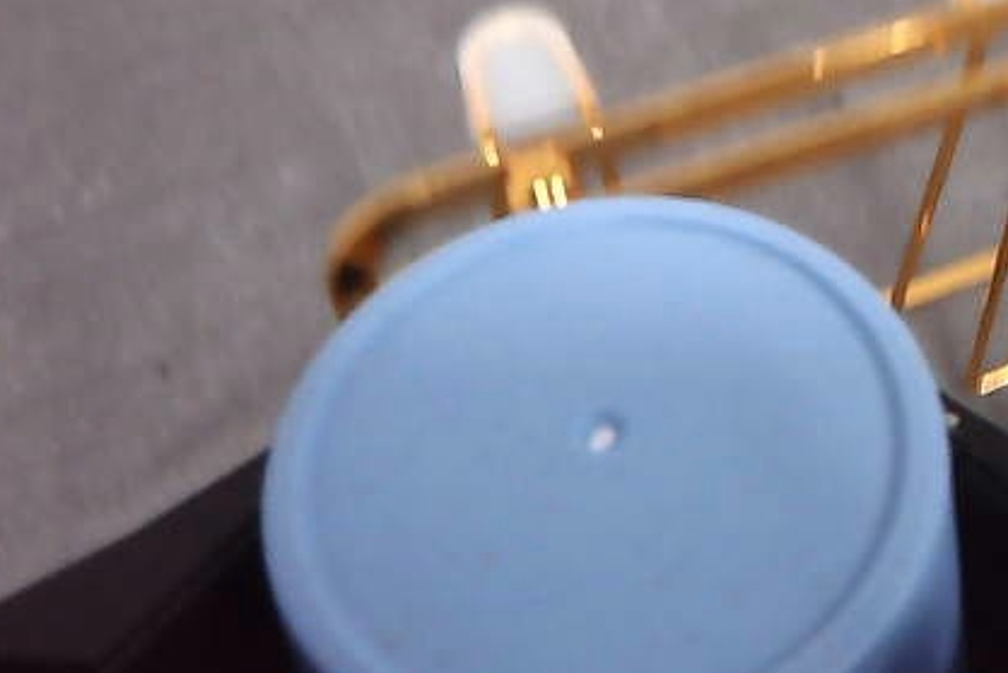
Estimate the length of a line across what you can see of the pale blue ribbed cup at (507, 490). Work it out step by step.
Physical size ≈ 5.4 cm
Edge pixels: (266, 490), (948, 490)
Size in the image = 948 - 266 = 682 px
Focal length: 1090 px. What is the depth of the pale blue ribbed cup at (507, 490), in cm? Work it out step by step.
Depth = focal length × physical size / size in the image = 1090 × 5.4 / 682 = 8.6 cm
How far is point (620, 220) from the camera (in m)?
0.105
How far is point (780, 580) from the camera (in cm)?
8.0
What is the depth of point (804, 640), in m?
0.077
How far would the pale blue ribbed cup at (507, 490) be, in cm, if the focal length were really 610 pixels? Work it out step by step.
Depth = focal length × physical size / size in the image = 610 × 5.4 / 682 = 4.8 cm
